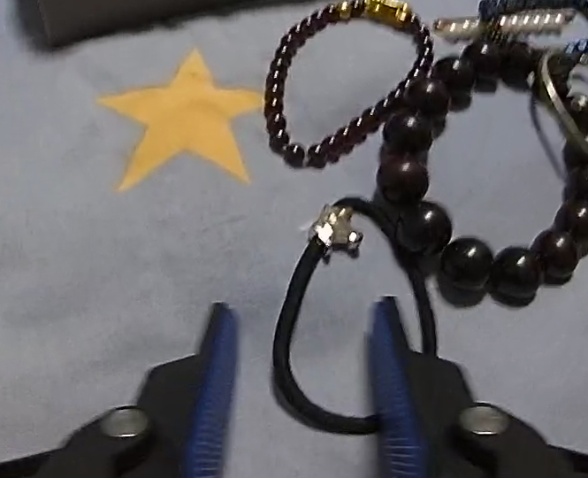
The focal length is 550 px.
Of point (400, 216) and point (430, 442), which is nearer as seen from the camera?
point (430, 442)

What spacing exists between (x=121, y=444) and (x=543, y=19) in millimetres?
202

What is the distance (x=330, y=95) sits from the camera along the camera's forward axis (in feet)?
0.53

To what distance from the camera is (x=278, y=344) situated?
121mm

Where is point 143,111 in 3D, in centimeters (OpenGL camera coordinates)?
(-4.3, 3.6, -14.9)

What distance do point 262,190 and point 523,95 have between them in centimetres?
9.8

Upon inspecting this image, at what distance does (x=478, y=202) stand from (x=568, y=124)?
4.3 centimetres

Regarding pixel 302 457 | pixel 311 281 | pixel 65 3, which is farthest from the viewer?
pixel 65 3

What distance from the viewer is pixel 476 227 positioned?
146mm

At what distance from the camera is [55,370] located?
0.362 feet

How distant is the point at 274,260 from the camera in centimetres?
13.3

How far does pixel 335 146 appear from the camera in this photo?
15.5 centimetres

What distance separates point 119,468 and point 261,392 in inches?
1.84

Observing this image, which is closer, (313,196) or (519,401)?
(519,401)

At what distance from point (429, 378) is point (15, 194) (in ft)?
0.36

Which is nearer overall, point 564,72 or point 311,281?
point 311,281

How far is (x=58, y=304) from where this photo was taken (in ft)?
0.39

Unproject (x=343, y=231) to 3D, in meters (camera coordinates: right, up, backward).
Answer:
(0.012, 0.002, -0.137)

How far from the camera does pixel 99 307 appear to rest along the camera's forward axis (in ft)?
0.39

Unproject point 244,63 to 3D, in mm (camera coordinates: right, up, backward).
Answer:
(-16, 55, -164)

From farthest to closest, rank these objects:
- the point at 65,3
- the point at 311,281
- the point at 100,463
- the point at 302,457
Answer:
the point at 65,3 → the point at 311,281 → the point at 302,457 → the point at 100,463

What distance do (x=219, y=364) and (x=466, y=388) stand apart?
0.05 meters

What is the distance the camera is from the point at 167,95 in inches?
6.03
